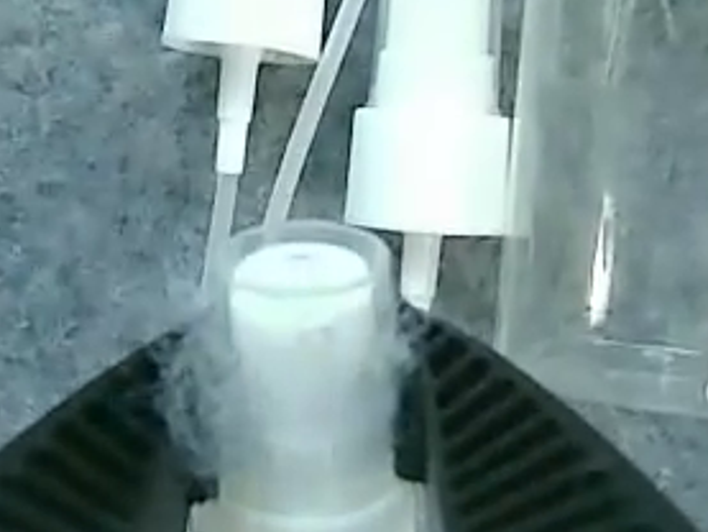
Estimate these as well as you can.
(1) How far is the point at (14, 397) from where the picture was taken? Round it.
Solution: 19 cm.
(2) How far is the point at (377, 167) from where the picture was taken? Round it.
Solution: 16 cm.
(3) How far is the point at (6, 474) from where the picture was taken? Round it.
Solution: 11 cm.
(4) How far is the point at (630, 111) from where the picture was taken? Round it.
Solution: 16 cm.
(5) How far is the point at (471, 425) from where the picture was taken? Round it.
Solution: 11 cm.
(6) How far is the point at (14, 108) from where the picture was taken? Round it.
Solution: 18 cm.
